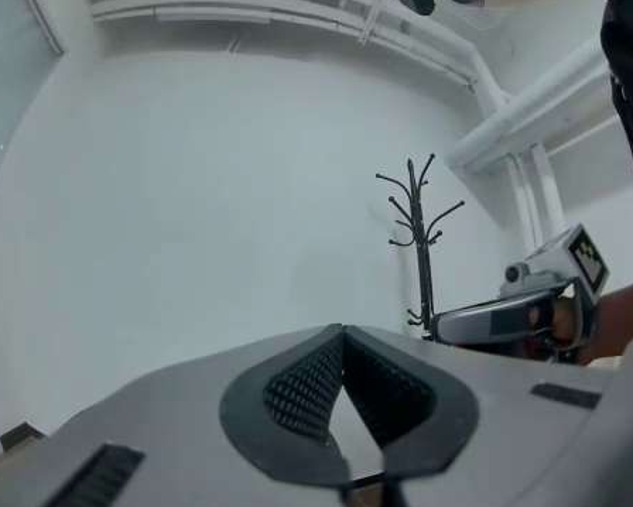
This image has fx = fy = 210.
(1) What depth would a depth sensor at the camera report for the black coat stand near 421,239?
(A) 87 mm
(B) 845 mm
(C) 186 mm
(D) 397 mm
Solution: B
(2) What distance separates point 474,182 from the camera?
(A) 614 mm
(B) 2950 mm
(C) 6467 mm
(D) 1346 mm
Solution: D
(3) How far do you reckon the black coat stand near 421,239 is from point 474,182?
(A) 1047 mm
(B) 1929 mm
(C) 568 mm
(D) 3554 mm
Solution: A
